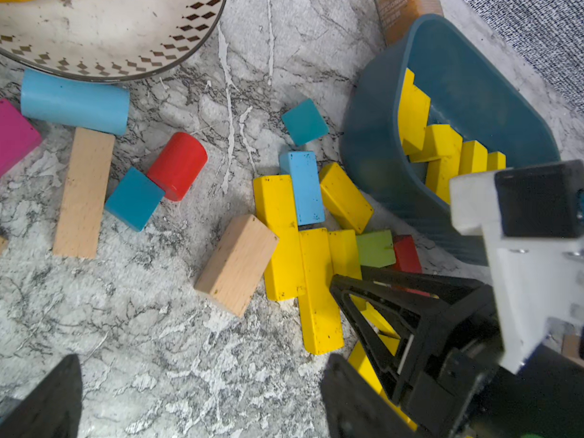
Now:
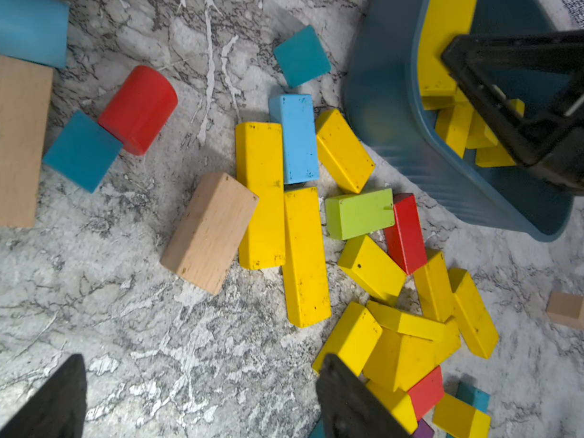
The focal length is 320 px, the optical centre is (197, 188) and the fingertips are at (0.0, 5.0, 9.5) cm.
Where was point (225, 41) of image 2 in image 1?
[242, 111]
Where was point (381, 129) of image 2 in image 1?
[376, 179]
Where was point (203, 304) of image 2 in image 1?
[228, 331]
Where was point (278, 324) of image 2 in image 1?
[295, 353]
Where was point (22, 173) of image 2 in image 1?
[89, 214]
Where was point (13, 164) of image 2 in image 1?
[83, 208]
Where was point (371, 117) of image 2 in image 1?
[367, 169]
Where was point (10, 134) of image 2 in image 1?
[82, 185]
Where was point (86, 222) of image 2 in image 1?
[133, 256]
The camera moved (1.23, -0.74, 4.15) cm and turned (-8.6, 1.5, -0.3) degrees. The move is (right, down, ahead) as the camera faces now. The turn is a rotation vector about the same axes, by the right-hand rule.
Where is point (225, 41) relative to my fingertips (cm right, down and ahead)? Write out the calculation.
Same point in image 1: (242, 111)
Lens distortion: small, but non-square pixels can throw off triangulation
Depth by eye ≈ 21.1 cm
Right of the camera ≈ 1.9 cm
Down from the camera ≈ -9.1 cm
Offset = (right, down, depth) − fingertips = (1.9, -9.1, 21.1) − (0.0, 5.0, 9.5) = (1.9, -14.1, 11.6) cm
Between the fingers? no
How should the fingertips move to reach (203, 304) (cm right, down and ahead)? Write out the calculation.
Same point in image 1: (228, 331)
Lens distortion: small, but non-square pixels can throw off triangulation
Depth by eye ≈ 20.4 cm
Right of the camera ≈ 0.4 cm
Down from the camera ≈ 7.0 cm
Offset = (right, down, depth) − fingertips = (0.4, 7.0, 20.4) − (0.0, 5.0, 9.5) = (0.4, 2.0, 10.9) cm
Between the fingers? no
